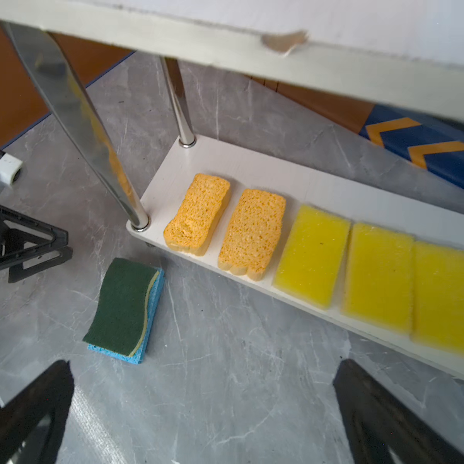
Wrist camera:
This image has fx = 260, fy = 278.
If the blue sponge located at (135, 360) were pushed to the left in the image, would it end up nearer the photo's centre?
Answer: no
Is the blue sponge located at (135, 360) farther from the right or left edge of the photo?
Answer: right
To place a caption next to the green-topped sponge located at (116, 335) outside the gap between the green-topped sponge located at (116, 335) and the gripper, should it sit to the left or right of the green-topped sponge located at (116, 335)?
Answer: left
